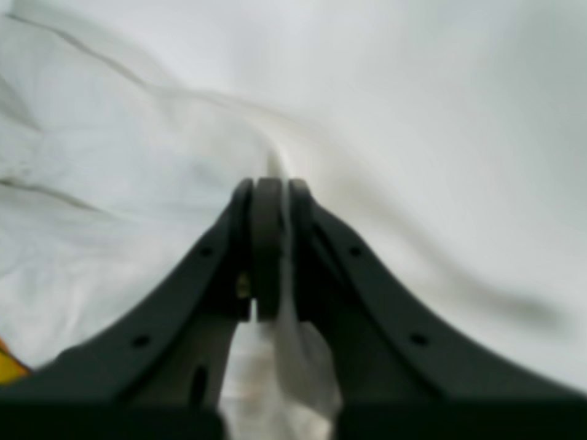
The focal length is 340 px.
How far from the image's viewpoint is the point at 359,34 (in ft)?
0.402

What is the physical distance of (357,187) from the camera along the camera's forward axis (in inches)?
5.07

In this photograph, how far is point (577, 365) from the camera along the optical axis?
0.111 m

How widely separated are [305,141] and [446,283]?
2.92 inches

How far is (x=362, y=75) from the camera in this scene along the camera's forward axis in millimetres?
124

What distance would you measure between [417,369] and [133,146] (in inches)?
5.57

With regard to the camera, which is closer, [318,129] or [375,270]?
[375,270]

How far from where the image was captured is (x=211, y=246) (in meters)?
0.086

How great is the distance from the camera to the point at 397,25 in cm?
11.8

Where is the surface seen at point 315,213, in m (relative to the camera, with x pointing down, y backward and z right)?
(-0.002, -0.100, 0.006)

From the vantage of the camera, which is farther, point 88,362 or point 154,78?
point 154,78

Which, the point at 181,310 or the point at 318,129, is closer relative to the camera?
the point at 181,310

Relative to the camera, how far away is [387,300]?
68mm

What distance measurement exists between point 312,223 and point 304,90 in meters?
0.063

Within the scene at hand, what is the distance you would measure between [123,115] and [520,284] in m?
0.168

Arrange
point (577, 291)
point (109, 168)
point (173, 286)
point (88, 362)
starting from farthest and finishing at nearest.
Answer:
1. point (109, 168)
2. point (577, 291)
3. point (173, 286)
4. point (88, 362)

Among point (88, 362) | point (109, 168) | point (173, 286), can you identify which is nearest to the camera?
point (88, 362)

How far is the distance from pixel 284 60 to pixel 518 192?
0.315ft

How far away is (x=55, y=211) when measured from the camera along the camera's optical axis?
16.4cm

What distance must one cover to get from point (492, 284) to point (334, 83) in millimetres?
91

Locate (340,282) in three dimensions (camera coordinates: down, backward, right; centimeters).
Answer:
(1.5, -7.9, 1.1)

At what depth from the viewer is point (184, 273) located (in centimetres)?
7.6

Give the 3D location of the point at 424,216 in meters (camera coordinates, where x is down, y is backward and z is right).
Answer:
(-0.001, -0.122, 0.046)
